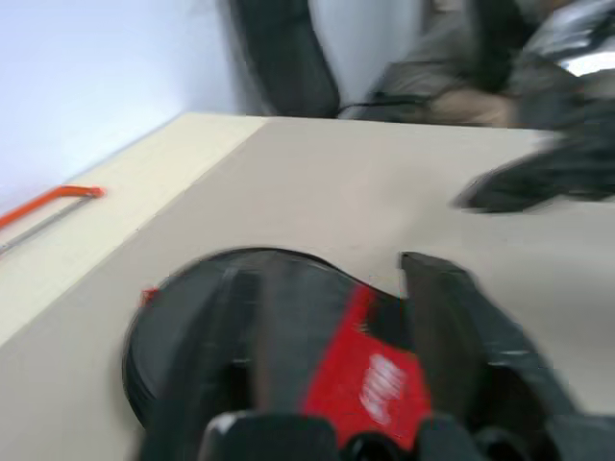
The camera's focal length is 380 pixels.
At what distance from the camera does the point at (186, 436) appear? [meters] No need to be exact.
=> Around 0.06 m.
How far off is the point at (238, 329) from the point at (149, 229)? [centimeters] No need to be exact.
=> Just about 48 cm.
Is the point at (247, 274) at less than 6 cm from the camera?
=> No
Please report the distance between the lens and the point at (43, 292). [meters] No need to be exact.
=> Estimated at 0.43 m.
